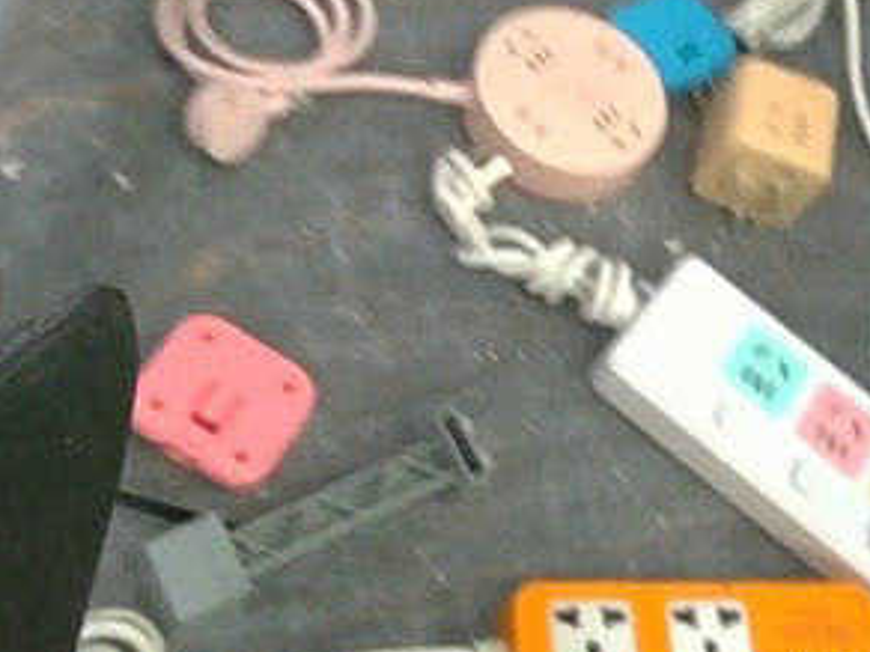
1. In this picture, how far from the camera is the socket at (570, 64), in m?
Roughly 0.65 m.
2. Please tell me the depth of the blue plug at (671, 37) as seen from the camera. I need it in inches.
Depth: 28 in.
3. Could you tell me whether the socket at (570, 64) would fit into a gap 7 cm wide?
No.
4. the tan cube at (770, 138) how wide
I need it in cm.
I'd estimate 7 cm.
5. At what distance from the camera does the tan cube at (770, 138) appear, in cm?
The depth is 63 cm.
